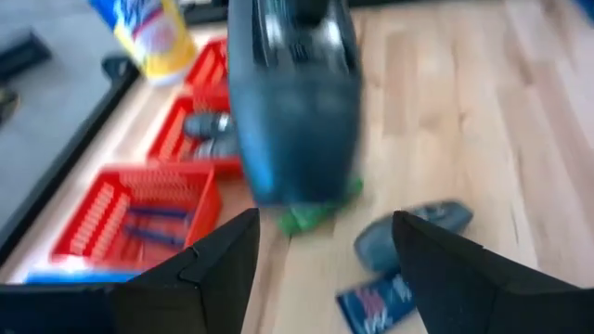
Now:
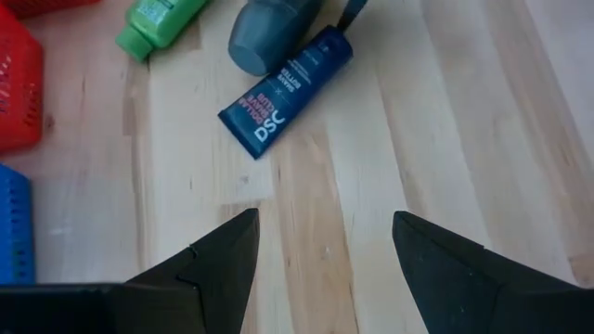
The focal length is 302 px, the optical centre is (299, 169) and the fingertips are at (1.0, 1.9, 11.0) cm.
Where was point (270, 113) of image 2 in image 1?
[381, 308]
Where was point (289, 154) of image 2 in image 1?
out of view
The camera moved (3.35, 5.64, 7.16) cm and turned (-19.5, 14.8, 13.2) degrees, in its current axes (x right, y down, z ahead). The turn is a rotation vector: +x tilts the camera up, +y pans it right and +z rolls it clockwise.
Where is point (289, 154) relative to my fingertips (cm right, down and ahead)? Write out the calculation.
Match in image 1: out of view, so can't triangulate
Depth by eye ~ 21.5 cm
Right of the camera = (x - centre x) * depth / focal length = (289 - 299) * 21.5 / 302 = -0.7 cm
Down from the camera = (y - centre y) * depth / focal length = (154 - 169) * 21.5 / 302 = -1.1 cm
Offset = (right, down, depth) - fingertips = (-0.7, -1.1, 21.5) - (1.0, 1.9, 11.0) = (-1.7, -3.0, 10.5) cm
Between the fingers? no
